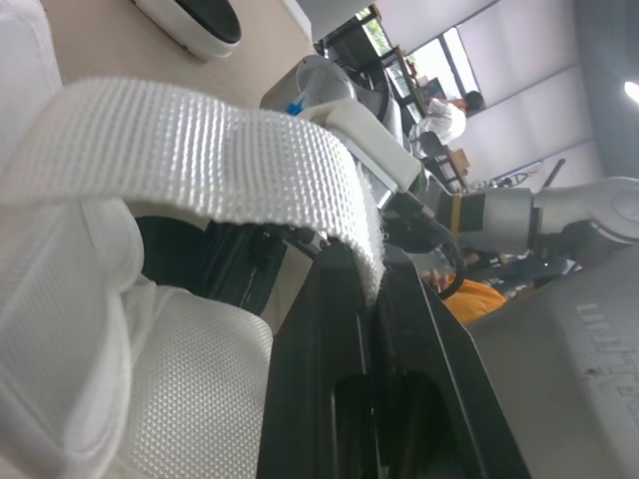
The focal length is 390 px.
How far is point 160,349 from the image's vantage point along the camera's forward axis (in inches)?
4.72

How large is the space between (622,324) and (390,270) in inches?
11.41

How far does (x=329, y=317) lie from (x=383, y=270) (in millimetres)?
15

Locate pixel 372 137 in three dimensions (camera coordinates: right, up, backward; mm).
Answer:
(19, 38, -153)

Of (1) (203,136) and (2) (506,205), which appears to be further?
(2) (506,205)

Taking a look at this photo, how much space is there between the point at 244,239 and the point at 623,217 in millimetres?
319

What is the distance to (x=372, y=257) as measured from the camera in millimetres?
74

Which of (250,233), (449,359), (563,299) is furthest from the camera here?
(563,299)

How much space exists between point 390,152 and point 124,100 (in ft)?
0.36

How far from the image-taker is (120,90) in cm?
6.7

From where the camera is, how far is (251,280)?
0.21 metres

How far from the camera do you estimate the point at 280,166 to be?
0.226 ft

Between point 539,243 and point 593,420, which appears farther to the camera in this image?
point 539,243

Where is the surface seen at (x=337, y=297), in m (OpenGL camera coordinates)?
(0.003, -0.010, -0.067)

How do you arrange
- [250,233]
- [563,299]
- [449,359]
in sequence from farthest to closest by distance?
[563,299] → [250,233] → [449,359]

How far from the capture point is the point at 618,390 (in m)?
0.25

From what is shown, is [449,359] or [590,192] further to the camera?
[590,192]

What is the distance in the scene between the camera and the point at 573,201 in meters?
0.36

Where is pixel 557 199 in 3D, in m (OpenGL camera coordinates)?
(0.218, 0.034, -0.363)

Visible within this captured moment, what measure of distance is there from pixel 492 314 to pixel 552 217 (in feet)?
0.35

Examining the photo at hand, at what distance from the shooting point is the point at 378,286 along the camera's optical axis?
7.1 cm

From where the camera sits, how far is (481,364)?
0.203 feet
